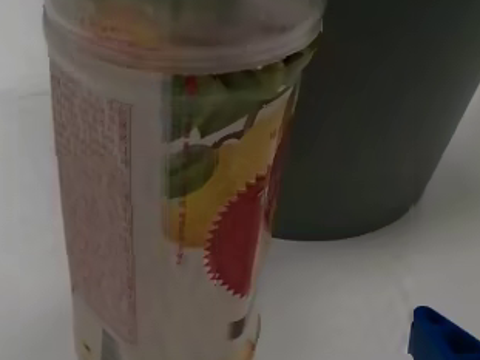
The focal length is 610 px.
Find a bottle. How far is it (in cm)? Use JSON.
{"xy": [184, 3], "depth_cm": 12.3}
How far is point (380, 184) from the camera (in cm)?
26.7
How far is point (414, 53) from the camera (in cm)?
21.8
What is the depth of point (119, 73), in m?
0.132
